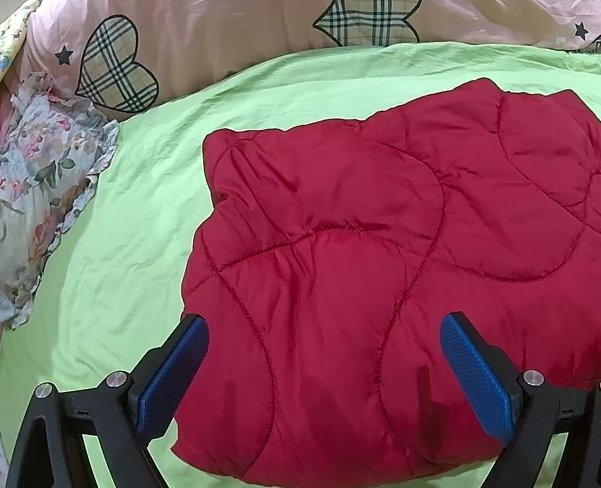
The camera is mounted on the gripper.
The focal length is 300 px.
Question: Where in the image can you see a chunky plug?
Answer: No chunky plug visible.

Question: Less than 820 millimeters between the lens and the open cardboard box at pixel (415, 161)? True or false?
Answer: No open cardboard box in view.

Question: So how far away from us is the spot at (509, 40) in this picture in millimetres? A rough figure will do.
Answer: 380 millimeters.

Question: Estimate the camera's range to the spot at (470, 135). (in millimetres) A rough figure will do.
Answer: 214 millimeters.

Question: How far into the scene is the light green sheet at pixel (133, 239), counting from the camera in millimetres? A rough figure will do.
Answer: 367 millimeters.

